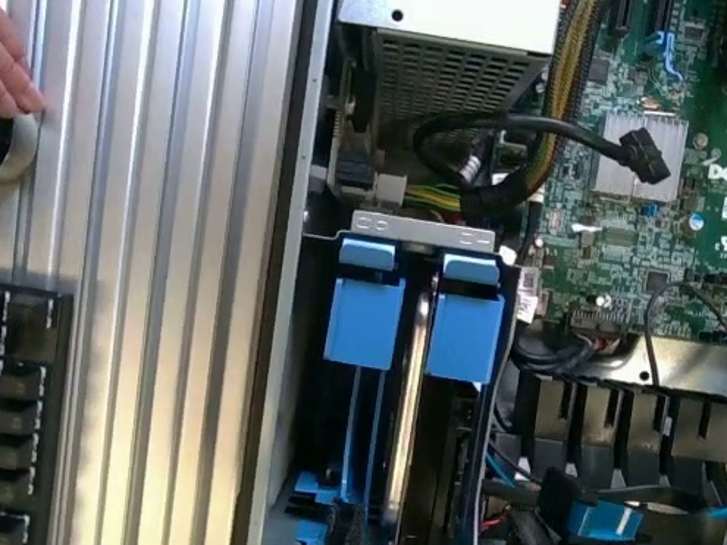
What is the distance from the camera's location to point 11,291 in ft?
1.05

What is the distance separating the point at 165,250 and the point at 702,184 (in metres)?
0.30

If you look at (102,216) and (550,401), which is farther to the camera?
(102,216)

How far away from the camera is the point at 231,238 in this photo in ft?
1.12

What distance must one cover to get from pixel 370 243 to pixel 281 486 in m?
0.11

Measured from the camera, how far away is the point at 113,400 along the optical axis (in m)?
0.34

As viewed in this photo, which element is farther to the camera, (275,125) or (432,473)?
(275,125)

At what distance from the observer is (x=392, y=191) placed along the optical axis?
0.23 m

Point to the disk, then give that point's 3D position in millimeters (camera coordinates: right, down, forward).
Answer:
[466,335], at (32, 20, 179)

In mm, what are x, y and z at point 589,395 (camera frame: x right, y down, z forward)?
(96, 53, 239)

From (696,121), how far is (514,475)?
8.60 inches

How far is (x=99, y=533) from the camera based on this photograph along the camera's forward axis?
34.6 cm

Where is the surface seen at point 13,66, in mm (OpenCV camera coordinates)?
(-181, -106, 312)

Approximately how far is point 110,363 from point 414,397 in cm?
22.9

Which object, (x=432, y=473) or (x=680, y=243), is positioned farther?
(x=680, y=243)

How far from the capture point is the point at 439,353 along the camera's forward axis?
0.18 meters

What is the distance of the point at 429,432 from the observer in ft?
0.61

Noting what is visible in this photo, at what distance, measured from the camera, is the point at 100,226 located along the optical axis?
34.3 centimetres
